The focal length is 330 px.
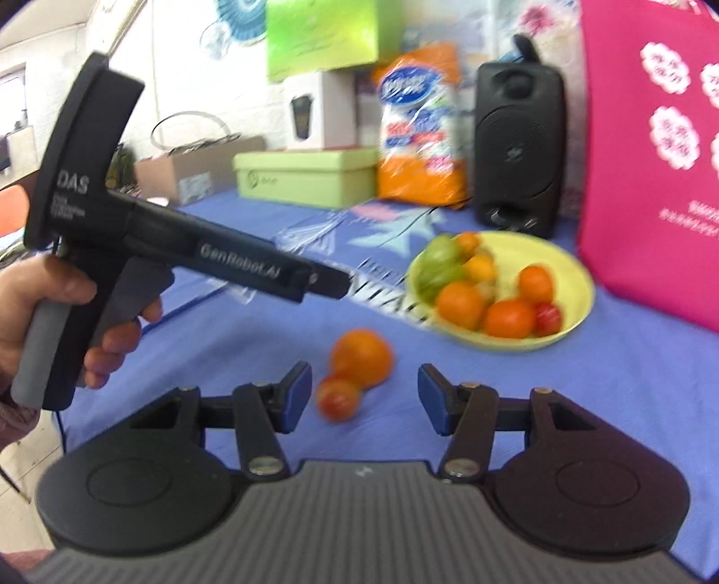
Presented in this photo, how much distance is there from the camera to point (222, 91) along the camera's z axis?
2.550ft

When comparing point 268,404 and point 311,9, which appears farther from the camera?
point 311,9

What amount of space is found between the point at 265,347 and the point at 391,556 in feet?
0.812

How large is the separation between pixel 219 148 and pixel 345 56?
377mm

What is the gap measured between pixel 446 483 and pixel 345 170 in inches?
19.42

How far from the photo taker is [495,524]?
1.58 inches

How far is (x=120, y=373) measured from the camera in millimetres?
235

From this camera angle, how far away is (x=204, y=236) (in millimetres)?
126

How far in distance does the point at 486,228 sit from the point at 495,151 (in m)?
0.110

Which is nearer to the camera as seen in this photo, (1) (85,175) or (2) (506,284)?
(1) (85,175)

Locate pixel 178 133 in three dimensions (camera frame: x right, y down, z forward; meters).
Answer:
(-0.670, -0.566, 0.993)

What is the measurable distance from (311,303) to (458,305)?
0.139 metres

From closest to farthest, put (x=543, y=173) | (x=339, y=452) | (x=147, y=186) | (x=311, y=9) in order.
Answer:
(x=339, y=452) < (x=543, y=173) < (x=311, y=9) < (x=147, y=186)

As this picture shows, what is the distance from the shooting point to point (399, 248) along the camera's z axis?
39.8 cm

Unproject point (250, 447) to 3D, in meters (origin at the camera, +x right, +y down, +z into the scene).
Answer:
(-0.023, 0.033, 0.061)

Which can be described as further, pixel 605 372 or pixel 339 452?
pixel 605 372

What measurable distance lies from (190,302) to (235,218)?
0.261 m

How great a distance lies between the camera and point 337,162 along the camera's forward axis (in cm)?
48.1

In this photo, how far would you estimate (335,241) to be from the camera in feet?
1.429

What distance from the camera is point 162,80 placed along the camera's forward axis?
2.989ft

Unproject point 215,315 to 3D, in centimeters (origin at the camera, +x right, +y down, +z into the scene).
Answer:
(-14.6, 2.7, 30.9)

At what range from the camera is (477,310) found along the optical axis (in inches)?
10.05

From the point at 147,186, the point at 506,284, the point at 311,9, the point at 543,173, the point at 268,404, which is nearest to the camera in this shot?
the point at 268,404
